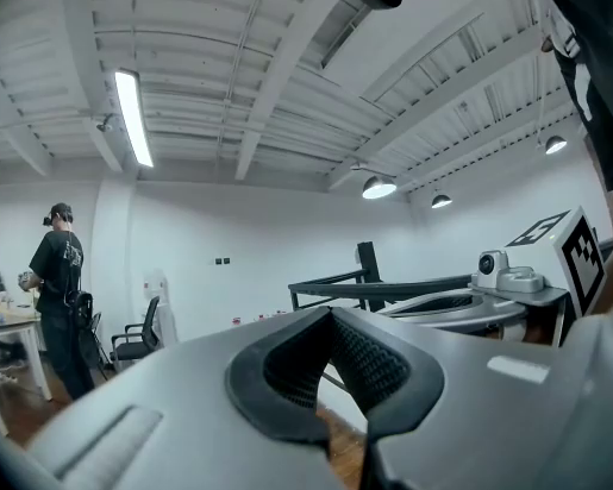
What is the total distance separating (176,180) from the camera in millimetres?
2176

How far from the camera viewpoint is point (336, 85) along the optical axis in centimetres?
141.4

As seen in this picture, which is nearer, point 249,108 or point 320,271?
point 249,108

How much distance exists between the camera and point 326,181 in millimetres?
3490

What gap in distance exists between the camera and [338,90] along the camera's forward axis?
1.492 meters

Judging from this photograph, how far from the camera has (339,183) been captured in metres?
3.192

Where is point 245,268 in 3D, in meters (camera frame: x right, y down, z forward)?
(-0.877, 0.342, 2.583)

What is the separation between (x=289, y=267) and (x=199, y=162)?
2125mm

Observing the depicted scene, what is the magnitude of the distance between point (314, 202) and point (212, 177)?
1.791 meters

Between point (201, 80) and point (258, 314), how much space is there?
288.1 cm

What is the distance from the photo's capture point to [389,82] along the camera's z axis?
4.444 feet

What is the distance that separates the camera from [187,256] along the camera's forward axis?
222.5cm

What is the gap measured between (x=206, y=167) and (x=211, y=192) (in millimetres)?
395

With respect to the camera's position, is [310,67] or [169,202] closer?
[310,67]

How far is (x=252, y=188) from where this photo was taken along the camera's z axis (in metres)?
2.756

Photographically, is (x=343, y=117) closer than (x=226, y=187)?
Yes

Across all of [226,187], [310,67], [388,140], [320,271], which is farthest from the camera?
[320,271]

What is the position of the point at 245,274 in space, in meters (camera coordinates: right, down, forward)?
(-0.873, 0.426, 2.568)

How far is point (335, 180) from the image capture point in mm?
3227

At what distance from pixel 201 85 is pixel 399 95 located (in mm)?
2175

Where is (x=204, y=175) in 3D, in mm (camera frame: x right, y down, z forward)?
(-1526, -983, 2373)

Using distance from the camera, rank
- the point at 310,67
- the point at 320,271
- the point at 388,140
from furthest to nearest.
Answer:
the point at 320,271 > the point at 388,140 > the point at 310,67

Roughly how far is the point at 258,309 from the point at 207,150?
2375mm
